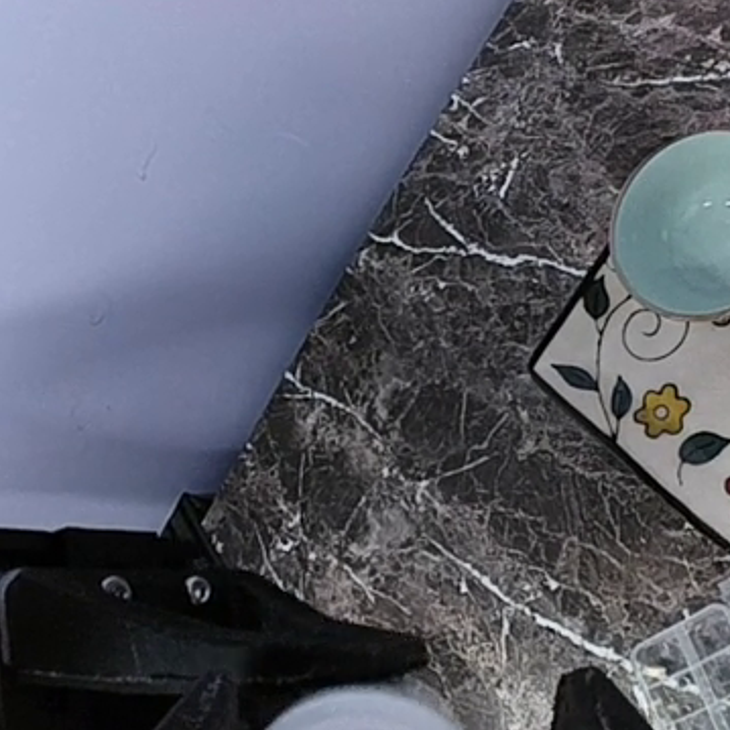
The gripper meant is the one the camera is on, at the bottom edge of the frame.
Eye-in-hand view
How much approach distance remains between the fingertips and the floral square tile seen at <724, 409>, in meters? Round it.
Looks like 0.27 meters.
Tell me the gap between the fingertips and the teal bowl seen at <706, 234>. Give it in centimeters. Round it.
37 centimeters.
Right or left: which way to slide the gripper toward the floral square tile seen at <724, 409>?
The answer is right.
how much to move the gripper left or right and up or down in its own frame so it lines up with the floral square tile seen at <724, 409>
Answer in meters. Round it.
It's 0.19 meters to the right and 0.11 meters down.
